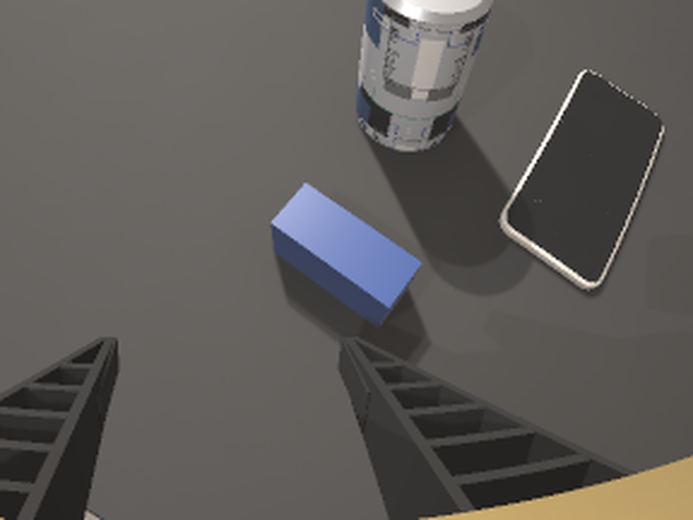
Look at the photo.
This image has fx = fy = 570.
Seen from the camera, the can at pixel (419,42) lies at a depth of 0.269 m.
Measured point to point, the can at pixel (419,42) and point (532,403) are 0.204 m apart.
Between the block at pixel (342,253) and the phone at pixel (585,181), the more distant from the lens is the phone.
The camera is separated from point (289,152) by 0.360 m.
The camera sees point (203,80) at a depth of 0.377 m.
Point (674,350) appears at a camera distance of 0.331 m.
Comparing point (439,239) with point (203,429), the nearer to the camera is point (203,429).
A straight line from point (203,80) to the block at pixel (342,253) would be 0.176 m long.
